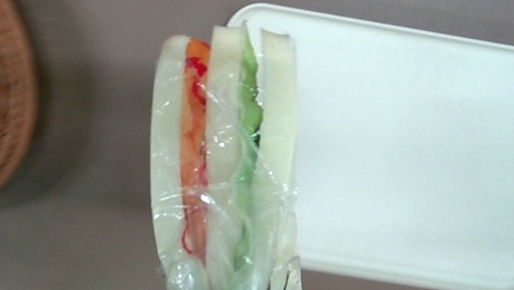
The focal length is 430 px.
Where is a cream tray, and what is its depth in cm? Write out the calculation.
Pixel: (437, 168)
Opposite edges: (384, 281), (427, 32)
Apparent span = √((427 − 384)² + (281 − 32)²) = 253 px
Actual span ≈ 26.9 cm
Distance = focal length × actual span ÷ apparent span = 430 × 26.9 ÷ 253 = 45.7 cm
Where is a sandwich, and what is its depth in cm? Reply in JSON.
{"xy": [225, 180], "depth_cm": 14.4}
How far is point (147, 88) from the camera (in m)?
0.431
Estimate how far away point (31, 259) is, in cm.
49.6
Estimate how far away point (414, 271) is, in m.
0.478
